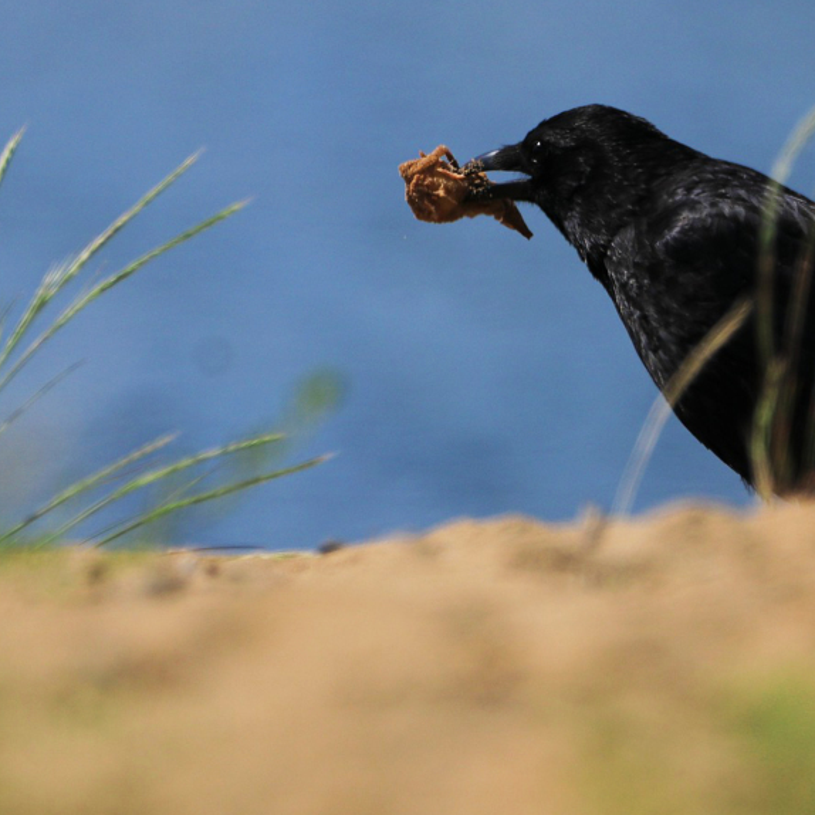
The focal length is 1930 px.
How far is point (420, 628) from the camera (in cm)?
57.6
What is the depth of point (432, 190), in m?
1.062
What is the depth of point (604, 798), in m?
0.518
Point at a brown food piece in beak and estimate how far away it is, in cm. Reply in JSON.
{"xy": [455, 192], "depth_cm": 106.7}
